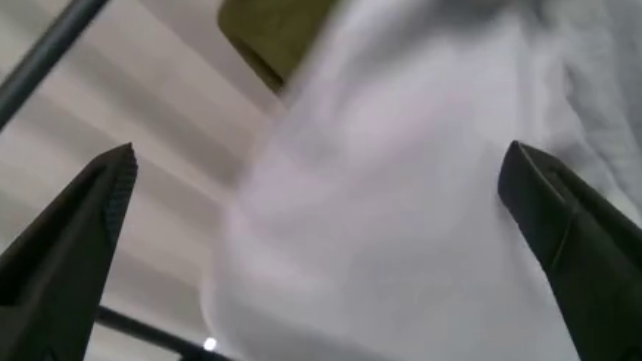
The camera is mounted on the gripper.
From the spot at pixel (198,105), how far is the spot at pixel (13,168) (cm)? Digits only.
47.0
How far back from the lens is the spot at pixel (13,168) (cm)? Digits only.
104.9
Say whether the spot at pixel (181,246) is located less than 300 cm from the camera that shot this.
Yep
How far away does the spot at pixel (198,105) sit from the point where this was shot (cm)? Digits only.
125.4
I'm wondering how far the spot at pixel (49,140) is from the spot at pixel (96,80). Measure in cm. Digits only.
18.2
